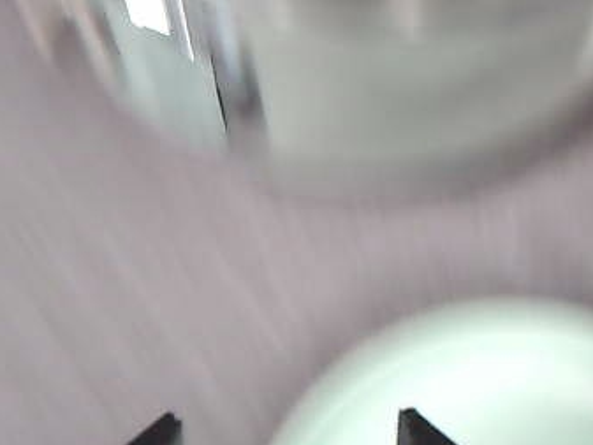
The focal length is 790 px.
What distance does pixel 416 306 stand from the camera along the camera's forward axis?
313 millimetres

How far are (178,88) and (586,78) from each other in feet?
0.404

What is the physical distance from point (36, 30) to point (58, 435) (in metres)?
0.171

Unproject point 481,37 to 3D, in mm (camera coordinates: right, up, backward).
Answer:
(47, 47, -206)

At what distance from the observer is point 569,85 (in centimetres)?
24.5

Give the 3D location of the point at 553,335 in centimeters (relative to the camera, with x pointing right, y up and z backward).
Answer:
(9.2, -4.0, -28.4)

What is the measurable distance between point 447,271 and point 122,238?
13.2 cm

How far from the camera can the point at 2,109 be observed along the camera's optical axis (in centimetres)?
33.6

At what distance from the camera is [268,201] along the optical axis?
1.067ft

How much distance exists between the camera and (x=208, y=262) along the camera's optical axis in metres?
0.318

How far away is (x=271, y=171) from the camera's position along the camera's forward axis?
28.7 cm

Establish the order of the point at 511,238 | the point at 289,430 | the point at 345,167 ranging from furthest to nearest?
the point at 511,238, the point at 289,430, the point at 345,167

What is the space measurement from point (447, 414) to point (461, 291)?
0.164 feet

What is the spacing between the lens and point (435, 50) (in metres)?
0.208

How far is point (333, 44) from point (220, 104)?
48 mm

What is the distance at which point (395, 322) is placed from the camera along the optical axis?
1.022 ft

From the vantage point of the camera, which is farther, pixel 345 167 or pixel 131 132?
pixel 131 132

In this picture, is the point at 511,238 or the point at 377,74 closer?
the point at 377,74

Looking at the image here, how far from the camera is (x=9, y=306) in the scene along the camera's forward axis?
1.030 ft

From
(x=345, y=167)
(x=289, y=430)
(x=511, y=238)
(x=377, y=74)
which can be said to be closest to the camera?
(x=377, y=74)

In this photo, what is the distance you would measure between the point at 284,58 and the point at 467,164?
0.100m

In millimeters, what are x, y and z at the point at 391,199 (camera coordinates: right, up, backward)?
(39, 9, -325)

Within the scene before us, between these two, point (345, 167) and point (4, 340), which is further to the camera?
point (4, 340)
